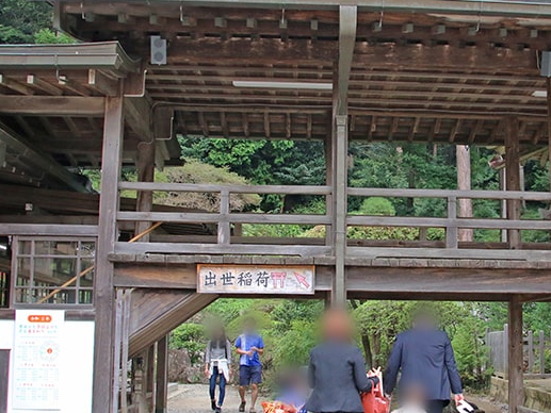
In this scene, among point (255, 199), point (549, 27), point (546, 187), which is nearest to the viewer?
point (549, 27)

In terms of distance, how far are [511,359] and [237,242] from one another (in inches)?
174

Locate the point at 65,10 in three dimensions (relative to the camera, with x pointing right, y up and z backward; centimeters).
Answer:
(-217, 205, -765)

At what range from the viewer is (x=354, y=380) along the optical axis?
17.6 feet

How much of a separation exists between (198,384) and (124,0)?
43.9ft

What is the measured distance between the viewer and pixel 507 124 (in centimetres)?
1018

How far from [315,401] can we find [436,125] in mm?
6420

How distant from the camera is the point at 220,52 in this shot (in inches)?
332

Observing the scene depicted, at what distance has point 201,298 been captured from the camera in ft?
27.5

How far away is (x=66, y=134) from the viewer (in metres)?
10.3

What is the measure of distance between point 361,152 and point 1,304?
19.1 metres

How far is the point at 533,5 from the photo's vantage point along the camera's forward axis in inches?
280

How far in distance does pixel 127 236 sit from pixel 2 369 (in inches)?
146

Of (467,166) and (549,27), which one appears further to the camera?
(467,166)

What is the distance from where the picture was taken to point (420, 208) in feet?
91.4

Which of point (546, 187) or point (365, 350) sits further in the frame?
point (546, 187)

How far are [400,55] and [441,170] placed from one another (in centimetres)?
2057

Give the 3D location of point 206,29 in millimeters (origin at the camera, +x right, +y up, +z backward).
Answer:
(-762, 1984, -8024)

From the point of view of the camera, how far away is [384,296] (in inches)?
364

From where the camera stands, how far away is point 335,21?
7.68m

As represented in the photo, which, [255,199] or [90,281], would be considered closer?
[90,281]

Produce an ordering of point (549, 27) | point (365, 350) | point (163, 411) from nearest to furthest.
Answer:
point (549, 27)
point (163, 411)
point (365, 350)

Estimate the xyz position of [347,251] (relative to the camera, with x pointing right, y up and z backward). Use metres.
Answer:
(0.83, -0.52, -7.92)
